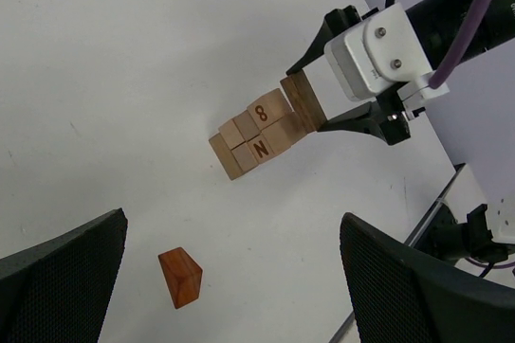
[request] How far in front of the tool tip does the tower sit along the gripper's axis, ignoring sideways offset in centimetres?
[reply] 20.7cm
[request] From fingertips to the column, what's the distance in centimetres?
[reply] 24.5cm
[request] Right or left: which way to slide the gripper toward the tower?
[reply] Right
